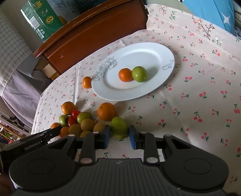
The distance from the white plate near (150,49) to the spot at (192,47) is 110 mm.
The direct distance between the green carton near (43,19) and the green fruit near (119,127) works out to 424 mm.
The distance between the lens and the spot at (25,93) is 482 mm.
